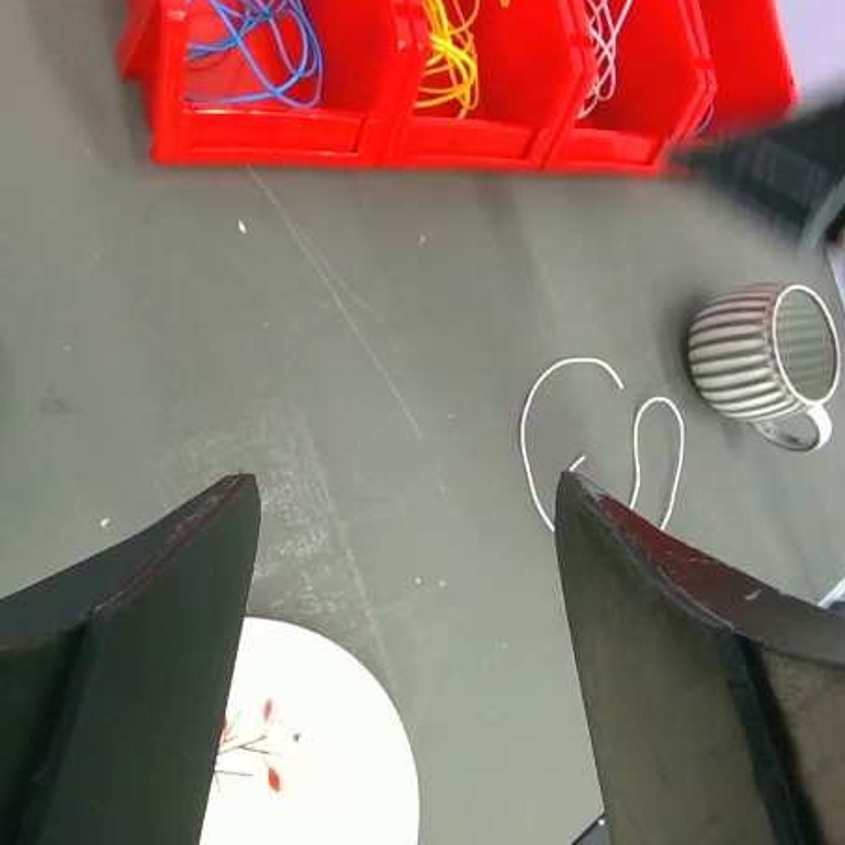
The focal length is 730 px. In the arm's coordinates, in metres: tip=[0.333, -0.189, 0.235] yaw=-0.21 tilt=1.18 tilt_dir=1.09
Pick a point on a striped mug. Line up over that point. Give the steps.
Striped mug: at (761, 351)
Spot straight below the gripper: (149, 531)
Gap right in the image ≈ 0.381 m
Gap up in the image ≈ 0.127 m
Image right, in the arm's axes = (cos(yaw), sin(yaw)) = (cos(-0.21), sin(-0.21)) = (0.978, -0.208)
Image up, in the arm's axes = (-sin(yaw), cos(yaw)) = (0.208, 0.978)
Move = gap right × image right + gap up × image up = 0.381 × (0.978, -0.208) + 0.127 × (0.208, 0.978) = (0.399, 0.045) m
Target = tip + move = (0.333, -0.189) + (0.399, 0.045) = (0.732, -0.144) m
Distance to move = √(0.399² + 0.045²) = 0.402 m
Lined up already (within 0.02 m)? 0.402 ≥ 0.02, so no
